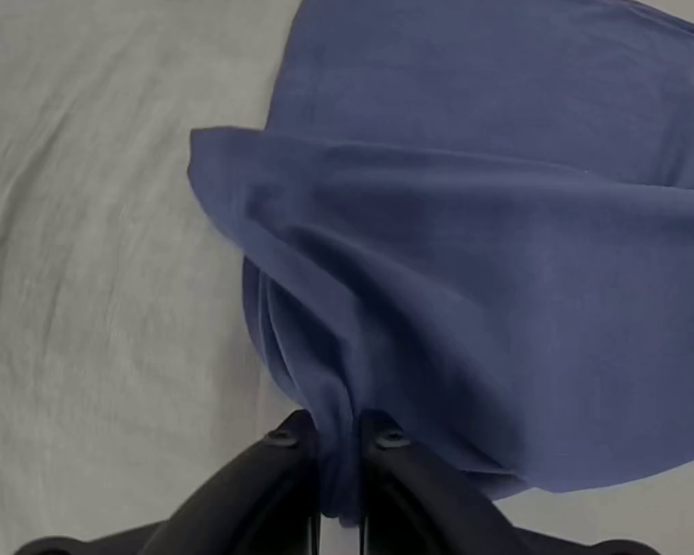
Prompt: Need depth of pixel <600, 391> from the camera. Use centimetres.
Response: 13.1 cm.

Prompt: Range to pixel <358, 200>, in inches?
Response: Roughly 5.8 in.

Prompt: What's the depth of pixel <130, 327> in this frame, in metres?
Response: 0.129 m from the camera.

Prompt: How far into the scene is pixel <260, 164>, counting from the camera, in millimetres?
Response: Pixel <260, 164> sits about 149 mm away.

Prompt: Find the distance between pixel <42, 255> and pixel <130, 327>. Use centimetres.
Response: My estimate is 6.2 cm.

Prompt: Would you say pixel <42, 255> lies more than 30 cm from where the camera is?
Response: Nope.

